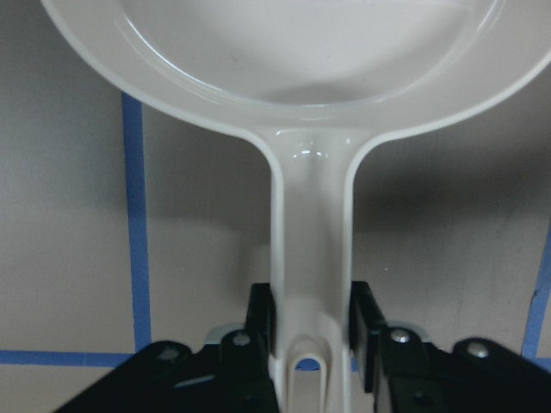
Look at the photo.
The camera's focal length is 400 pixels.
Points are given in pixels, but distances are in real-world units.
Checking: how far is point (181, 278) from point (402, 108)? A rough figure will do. 6 in
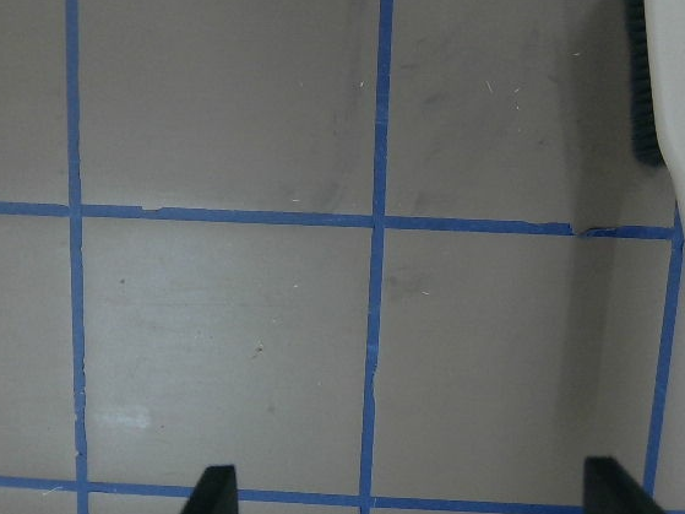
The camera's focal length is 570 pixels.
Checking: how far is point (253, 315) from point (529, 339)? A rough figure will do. 9 in
